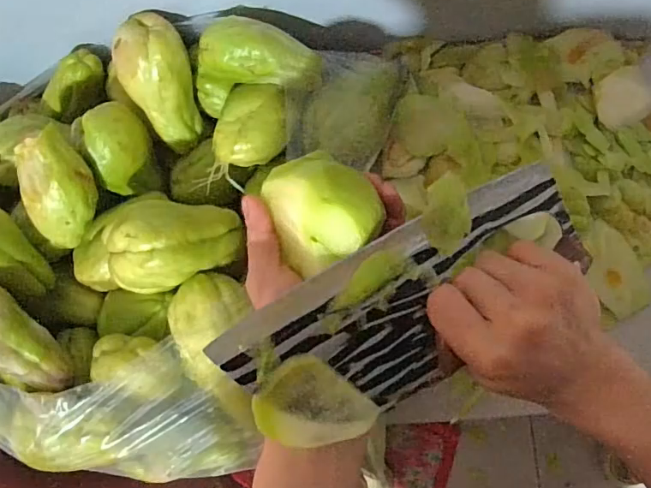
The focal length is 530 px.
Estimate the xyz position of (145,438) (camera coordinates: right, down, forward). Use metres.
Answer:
(-0.148, 0.150, 0.382)

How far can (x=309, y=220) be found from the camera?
28.1 cm

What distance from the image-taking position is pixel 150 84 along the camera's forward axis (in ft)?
1.400

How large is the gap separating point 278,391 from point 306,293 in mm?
51

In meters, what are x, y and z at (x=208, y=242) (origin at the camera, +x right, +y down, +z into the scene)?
(-0.094, -0.002, 0.414)

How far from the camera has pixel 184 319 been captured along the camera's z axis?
16.21 inches

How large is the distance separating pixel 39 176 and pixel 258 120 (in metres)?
0.191

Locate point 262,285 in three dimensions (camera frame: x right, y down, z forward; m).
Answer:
(-0.034, 0.022, 0.287)

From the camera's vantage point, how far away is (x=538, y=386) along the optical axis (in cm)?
25.9

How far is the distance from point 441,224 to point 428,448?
587 mm

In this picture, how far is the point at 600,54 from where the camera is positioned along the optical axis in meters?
0.465

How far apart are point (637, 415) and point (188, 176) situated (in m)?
0.411

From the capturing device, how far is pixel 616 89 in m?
0.459

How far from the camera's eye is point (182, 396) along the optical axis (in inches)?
15.21

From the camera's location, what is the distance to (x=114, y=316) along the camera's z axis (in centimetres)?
46.4

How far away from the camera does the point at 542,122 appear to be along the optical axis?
0.461m
